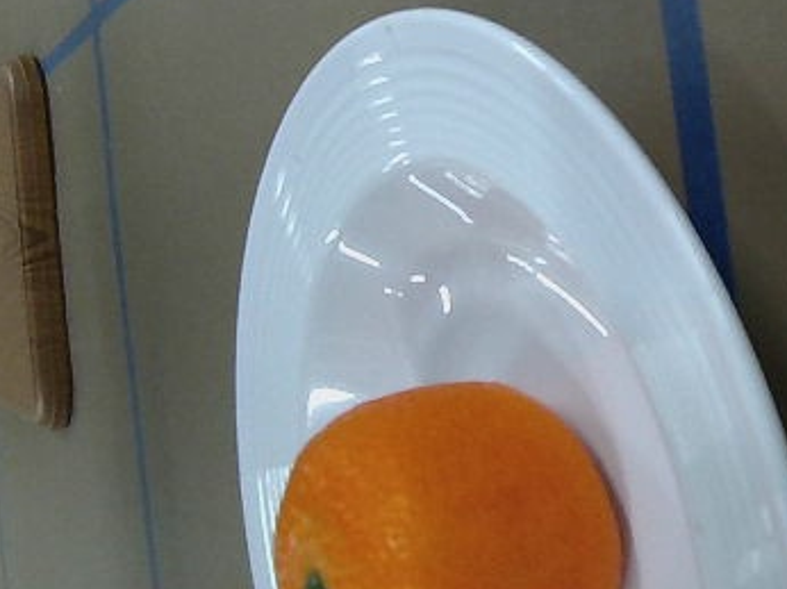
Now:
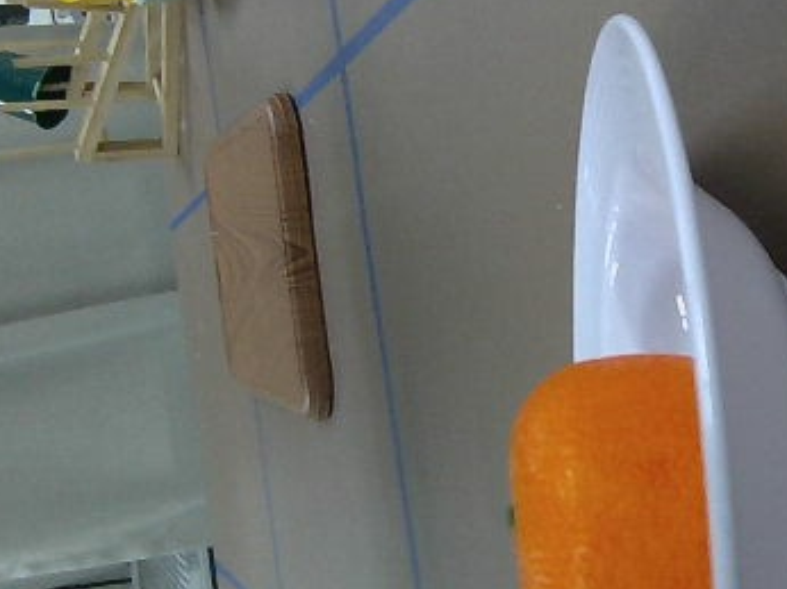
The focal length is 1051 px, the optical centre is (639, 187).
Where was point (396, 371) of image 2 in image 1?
[143, 376]
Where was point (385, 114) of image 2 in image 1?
[140, 82]
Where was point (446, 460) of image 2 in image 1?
[195, 478]
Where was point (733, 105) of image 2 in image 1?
hidden
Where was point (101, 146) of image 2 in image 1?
out of view
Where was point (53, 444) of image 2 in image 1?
out of view
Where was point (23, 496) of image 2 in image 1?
out of view
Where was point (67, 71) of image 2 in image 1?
out of view
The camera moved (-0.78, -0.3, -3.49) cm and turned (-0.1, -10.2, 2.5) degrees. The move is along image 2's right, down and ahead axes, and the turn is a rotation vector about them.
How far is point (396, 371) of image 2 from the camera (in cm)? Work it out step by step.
Same point in image 1: (143, 376)
Lens distortion: small
Corrected for the turn = (143, 376) rotated by (0.1, 10.2, -2.5) degrees = (364, 378)
Parallax in x = 364 - 396 = -32 px
Pixels from centre = 364 - 639 = -275 px
Depth = (focal length · move right - pixels from centre · move ahead) / parallax = (1051 · (-0.78) - (-275) · (-3.49)) / (-32) = (-819.78 - 959.75) / (-32) = -1779.53 / (-32) = 55.6 cm
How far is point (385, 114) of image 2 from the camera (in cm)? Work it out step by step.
Same point in image 1: (140, 82)
Lens distortion: small
Corrected for the turn = (140, 82) rotated by (0.1, 10.2, -2.5) degrees = (350, 103)
Parallax in x = 350 - 385 = -35 px
Pixels from centre = 350 - 639 = -289 px
Depth = (focal length · move right - pixels from centre · move ahead) / parallax = (1051 · (-0.78) - (-289) · (-3.49)) / (-35) = (-819.78 - 1008.61) / (-35) = -1828.39 / (-35) = 52.2 cm
